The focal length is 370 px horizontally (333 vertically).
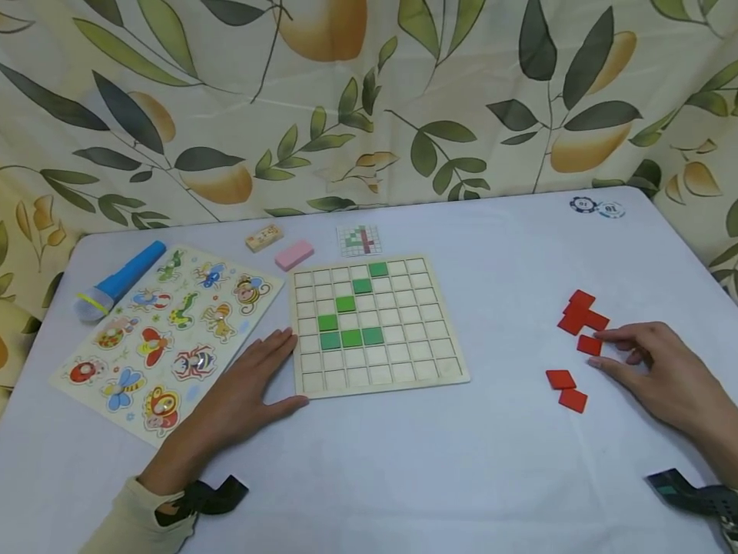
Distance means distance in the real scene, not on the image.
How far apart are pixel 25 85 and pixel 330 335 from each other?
498 millimetres

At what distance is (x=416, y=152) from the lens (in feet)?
1.845

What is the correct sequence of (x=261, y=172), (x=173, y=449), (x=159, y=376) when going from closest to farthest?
(x=173, y=449)
(x=159, y=376)
(x=261, y=172)

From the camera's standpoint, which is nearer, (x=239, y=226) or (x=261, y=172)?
(x=261, y=172)

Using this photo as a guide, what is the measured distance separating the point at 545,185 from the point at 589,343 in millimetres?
308

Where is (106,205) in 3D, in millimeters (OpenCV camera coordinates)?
(-439, -134, 567)

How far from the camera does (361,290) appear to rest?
55.8cm

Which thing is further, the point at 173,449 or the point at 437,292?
the point at 437,292

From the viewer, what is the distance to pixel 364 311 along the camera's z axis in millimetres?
537

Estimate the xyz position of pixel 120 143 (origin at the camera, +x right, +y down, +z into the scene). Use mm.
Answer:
(-340, -203, 466)

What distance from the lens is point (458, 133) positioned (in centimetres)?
54.2

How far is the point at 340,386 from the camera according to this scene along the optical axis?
47.3 cm

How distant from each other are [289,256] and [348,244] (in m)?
0.100

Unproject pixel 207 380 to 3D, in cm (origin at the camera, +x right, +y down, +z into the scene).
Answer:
(-21.7, 15.4, 47.0)

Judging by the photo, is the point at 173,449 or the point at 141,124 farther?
the point at 141,124

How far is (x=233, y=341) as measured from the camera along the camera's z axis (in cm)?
50.4

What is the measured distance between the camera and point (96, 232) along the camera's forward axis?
0.627 m

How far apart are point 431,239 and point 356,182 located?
16.0 centimetres

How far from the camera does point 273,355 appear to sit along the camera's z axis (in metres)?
0.467

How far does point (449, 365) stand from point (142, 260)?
514 millimetres

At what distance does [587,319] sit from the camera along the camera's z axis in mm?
538

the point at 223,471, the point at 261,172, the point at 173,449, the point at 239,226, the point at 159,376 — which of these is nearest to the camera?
the point at 173,449

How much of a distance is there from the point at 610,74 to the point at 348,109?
1.069 feet
